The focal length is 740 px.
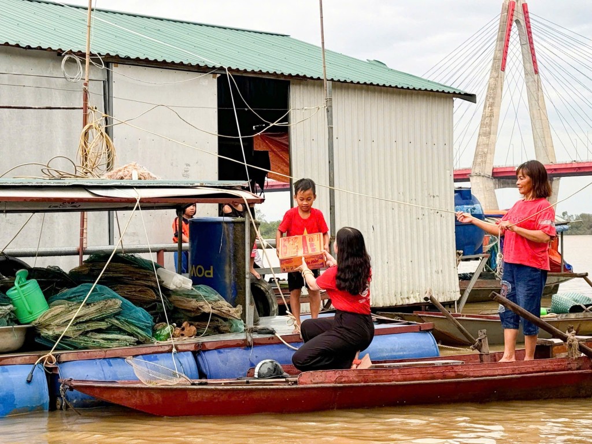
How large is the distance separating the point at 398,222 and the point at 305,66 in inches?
121

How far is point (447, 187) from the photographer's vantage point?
13.4m

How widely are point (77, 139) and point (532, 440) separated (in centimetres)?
664

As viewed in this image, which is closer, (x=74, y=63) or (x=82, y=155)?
(x=82, y=155)

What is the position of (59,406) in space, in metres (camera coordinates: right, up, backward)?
(-2.03, -1.58, -6.29)

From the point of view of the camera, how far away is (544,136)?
30703mm

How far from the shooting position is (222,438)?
5.62 metres

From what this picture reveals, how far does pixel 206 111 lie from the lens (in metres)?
10.6

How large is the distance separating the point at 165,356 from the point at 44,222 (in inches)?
138

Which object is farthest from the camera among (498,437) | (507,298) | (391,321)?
(391,321)

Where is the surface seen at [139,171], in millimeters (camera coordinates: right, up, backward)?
(-1610, 521, -7566)

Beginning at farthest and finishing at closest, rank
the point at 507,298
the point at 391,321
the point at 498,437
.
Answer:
the point at 391,321, the point at 507,298, the point at 498,437

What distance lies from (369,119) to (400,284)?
2859mm

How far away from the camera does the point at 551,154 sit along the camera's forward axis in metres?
31.2

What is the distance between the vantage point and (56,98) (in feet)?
30.8

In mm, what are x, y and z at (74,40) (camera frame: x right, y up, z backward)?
(-2966, 2425, -9836)

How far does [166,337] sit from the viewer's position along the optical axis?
23.1ft

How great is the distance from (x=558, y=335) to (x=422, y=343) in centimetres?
177

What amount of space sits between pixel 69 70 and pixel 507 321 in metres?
6.22

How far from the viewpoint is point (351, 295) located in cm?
649

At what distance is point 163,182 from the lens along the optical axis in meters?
6.80

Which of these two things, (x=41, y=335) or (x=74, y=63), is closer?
(x=41, y=335)
